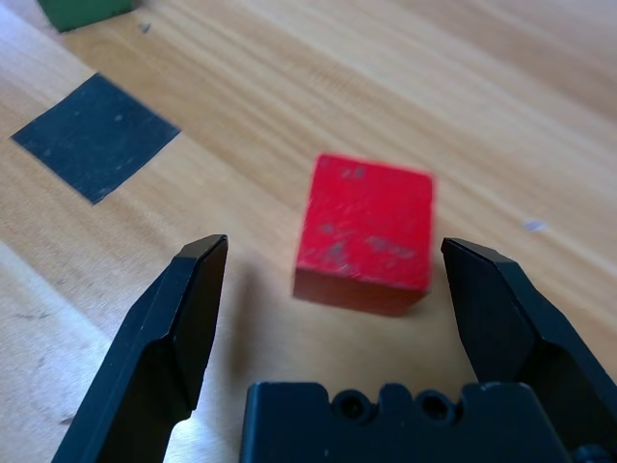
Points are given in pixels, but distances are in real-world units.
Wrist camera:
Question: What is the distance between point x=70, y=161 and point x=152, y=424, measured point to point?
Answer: approximately 125 mm

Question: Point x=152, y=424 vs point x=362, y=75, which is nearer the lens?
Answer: point x=152, y=424

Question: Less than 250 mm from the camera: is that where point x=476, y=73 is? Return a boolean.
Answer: true

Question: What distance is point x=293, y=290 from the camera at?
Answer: approximately 131 mm

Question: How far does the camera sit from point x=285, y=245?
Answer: approximately 148 mm

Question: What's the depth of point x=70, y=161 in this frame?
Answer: approximately 158 mm

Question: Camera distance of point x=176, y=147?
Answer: approximately 164 mm

